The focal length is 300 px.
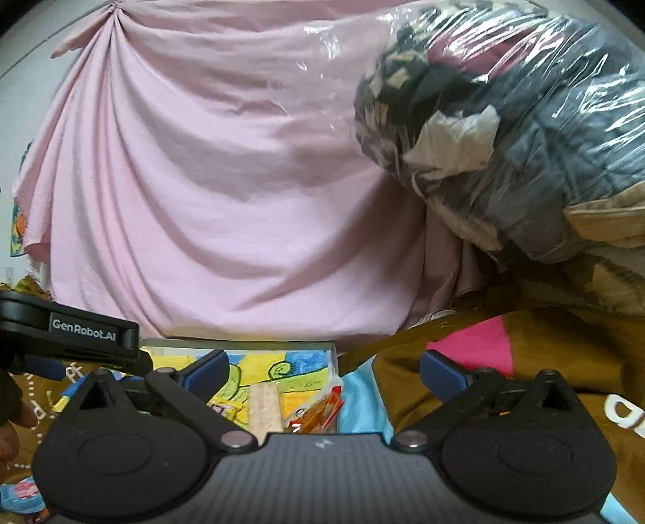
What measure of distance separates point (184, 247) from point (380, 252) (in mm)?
338

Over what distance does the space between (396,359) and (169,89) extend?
26.33 inches

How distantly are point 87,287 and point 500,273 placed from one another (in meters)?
0.774

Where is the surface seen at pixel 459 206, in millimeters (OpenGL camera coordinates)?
(161, 89, -327)

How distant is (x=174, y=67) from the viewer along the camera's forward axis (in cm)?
46.8

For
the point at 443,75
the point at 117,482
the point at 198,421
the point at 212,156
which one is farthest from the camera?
the point at 212,156

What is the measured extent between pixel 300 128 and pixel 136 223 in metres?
0.353

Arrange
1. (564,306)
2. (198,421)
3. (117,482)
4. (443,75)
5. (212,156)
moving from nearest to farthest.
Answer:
(117,482)
(198,421)
(443,75)
(564,306)
(212,156)

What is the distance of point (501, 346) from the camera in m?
0.256

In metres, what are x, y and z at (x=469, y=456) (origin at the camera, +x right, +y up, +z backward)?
(0.028, -0.035, -0.046)

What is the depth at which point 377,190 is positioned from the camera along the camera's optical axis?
0.479m

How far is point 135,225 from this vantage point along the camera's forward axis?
1.541 ft

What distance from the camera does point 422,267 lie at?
0.489 meters

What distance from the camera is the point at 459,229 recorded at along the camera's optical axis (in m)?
0.371

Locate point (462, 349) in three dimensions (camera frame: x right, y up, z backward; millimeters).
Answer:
(139, -71, -276)

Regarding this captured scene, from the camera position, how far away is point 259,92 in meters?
0.489

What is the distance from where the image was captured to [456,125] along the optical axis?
23.7 centimetres

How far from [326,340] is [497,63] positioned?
42.6cm

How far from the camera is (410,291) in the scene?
46.8 cm

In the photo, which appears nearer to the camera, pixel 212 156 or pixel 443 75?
pixel 443 75

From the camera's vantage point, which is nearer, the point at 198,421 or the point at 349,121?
the point at 198,421

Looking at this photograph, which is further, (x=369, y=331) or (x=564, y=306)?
(x=369, y=331)

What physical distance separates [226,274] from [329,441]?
0.445m
